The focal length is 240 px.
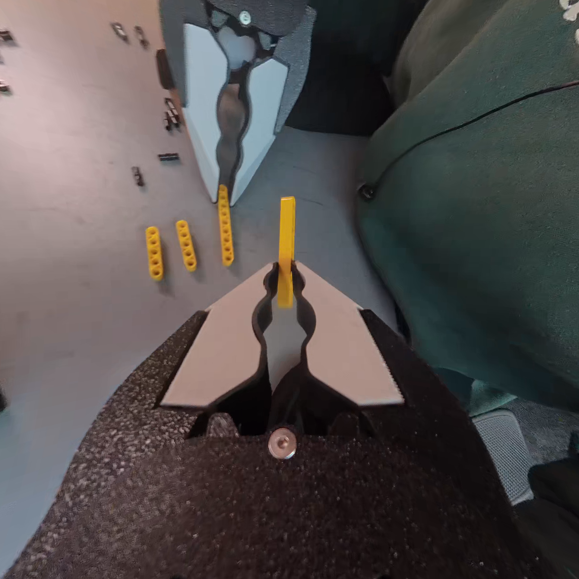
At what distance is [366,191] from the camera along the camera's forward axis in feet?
0.745

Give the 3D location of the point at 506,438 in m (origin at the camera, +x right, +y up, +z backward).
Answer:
(0.273, -0.188, -0.305)

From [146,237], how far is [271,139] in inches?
4.75

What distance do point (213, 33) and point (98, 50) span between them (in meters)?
0.161

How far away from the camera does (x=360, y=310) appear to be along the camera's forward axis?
0.097 metres

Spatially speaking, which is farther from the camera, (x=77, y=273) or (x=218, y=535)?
(x=77, y=273)

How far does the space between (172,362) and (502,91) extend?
0.786 feet

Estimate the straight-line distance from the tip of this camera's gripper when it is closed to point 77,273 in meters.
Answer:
0.142

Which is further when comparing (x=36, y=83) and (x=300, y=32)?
(x=36, y=83)

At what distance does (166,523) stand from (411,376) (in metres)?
0.066

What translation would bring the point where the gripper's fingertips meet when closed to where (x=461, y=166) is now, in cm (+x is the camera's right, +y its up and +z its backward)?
(12.3, 7.4, -2.1)

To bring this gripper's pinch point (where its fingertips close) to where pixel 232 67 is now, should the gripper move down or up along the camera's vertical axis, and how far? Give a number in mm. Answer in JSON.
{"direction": "up", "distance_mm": 146}

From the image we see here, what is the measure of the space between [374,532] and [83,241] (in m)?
0.217

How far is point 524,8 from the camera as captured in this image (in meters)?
0.142

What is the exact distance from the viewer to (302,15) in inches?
6.01

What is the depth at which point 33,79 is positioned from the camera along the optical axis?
19.4 centimetres

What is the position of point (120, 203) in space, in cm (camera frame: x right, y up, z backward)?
(-12.9, 6.6, -18.5)

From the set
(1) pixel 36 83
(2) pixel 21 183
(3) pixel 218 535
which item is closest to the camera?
(3) pixel 218 535

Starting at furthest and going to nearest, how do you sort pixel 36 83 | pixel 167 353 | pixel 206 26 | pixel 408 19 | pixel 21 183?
pixel 408 19 → pixel 36 83 → pixel 21 183 → pixel 206 26 → pixel 167 353

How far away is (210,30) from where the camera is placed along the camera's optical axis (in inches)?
5.72

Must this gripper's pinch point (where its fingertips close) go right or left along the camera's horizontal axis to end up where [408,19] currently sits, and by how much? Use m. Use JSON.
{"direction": "right", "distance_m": 0.133}

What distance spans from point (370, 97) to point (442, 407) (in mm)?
354

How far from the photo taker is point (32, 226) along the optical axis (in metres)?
0.163

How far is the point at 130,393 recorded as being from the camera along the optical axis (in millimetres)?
66

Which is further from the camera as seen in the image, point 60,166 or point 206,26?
point 60,166

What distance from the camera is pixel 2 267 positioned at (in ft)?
0.494

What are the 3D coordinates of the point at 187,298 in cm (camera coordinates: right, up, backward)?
(-7.5, -0.7, -17.9)
